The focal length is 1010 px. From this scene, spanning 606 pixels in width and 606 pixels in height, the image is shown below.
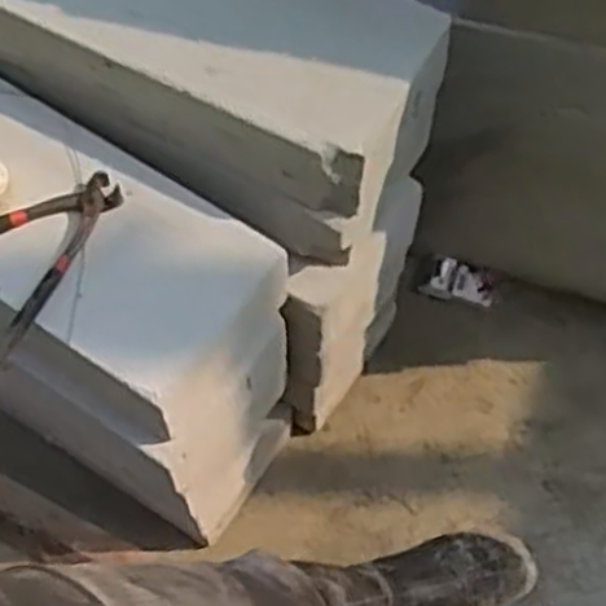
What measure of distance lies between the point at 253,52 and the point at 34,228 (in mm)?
273

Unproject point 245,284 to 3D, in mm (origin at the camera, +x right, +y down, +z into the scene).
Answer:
(-55, -17, 961)

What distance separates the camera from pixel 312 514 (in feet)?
4.585

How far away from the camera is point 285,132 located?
0.917 metres

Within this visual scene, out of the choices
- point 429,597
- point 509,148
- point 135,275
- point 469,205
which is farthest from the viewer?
point 469,205

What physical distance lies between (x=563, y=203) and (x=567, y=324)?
0.242 meters

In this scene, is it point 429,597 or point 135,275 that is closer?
point 135,275

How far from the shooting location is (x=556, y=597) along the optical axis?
1339mm

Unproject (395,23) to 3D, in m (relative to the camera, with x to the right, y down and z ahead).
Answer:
(0.087, -0.262, 0.965)

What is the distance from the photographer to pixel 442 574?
3.760ft

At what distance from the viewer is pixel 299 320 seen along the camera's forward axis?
1099 millimetres

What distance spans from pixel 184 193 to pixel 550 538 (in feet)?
2.359

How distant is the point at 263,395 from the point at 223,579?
1.394 feet

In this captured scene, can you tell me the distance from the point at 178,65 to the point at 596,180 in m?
0.611

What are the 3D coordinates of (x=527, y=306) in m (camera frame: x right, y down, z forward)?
(0.343, 0.006, 1.556)

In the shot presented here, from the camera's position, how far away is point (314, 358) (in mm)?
1166

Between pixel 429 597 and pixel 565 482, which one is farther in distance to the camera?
pixel 565 482

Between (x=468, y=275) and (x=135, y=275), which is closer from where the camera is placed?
(x=135, y=275)

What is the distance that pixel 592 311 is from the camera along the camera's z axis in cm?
155.7

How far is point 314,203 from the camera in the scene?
0.970m

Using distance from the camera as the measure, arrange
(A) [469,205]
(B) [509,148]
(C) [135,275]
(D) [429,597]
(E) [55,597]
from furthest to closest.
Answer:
1. (A) [469,205]
2. (B) [509,148]
3. (D) [429,597]
4. (C) [135,275]
5. (E) [55,597]

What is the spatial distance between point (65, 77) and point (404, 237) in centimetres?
42.7

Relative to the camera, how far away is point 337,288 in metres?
1.118
